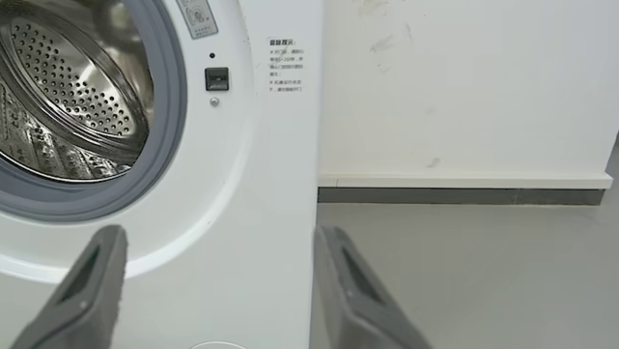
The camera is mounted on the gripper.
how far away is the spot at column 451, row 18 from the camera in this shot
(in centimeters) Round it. 101
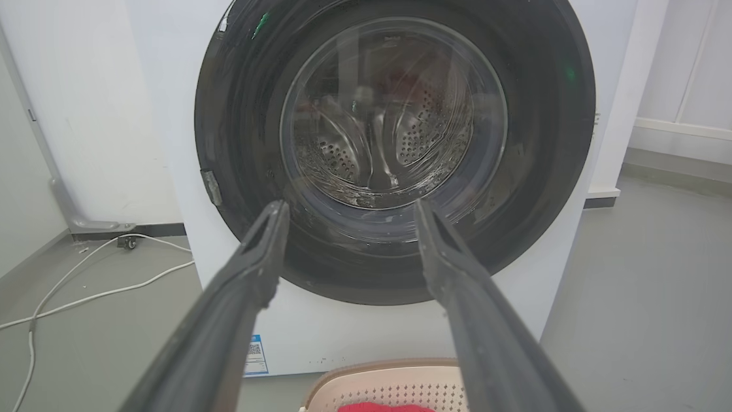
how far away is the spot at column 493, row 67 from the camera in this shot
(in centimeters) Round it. 38
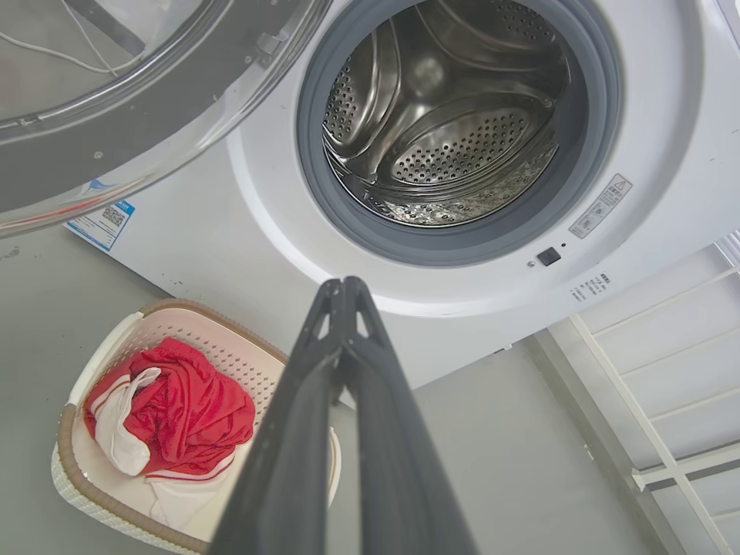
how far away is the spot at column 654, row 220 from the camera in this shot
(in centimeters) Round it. 44
